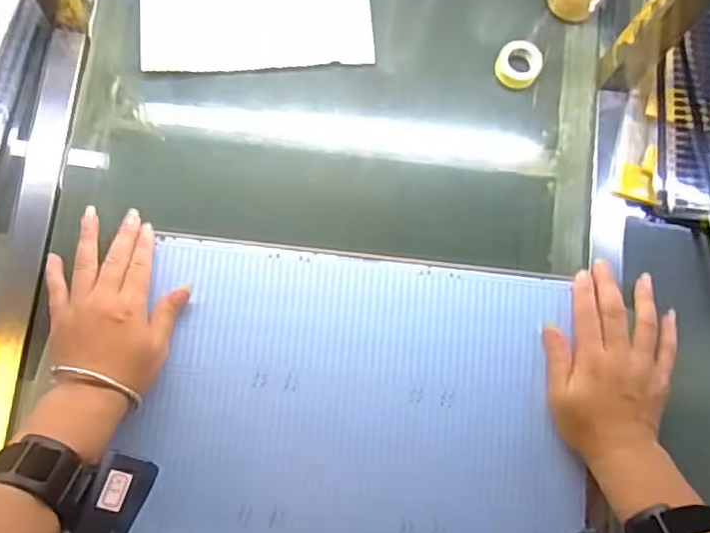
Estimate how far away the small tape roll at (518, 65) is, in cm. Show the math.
Endpoints: (518, 40), (518, 91)
Real size ≈ 4.7 cm
Size in pixels = 91 - 40 = 51 px
Focal length ≈ 590 px
Depth = focal length × real size / size in pixels = 590 × 4.7 / 51 = 54.4 cm
